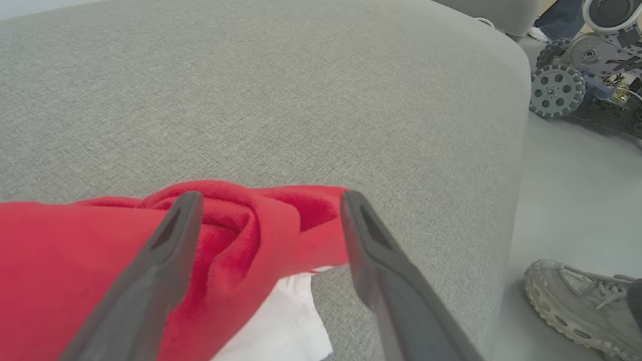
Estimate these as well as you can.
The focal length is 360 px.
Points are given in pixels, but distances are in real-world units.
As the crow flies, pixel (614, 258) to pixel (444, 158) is eight hundred seven millimetres.
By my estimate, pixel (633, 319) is five hundred fifty-seven millimetres from the camera.
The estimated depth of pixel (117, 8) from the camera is three hundred twenty-two millimetres.
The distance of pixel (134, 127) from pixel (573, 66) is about one thousand four hundred sixty-nine millimetres.
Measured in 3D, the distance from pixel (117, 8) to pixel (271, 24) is one hundred fifty-six millimetres.
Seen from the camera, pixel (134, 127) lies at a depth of one hundred ninety-seven millimetres.
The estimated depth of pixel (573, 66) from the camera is one thousand two hundred fifty-eight millimetres.
